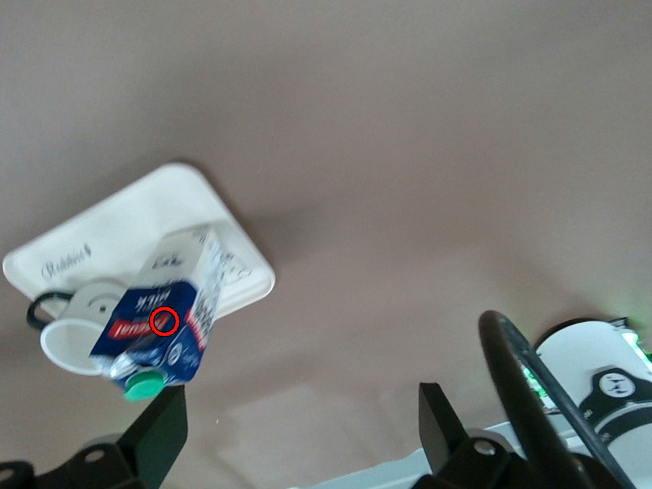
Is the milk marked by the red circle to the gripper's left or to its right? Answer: Left.
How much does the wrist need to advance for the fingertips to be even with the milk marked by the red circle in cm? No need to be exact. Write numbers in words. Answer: Twenty centimetres.
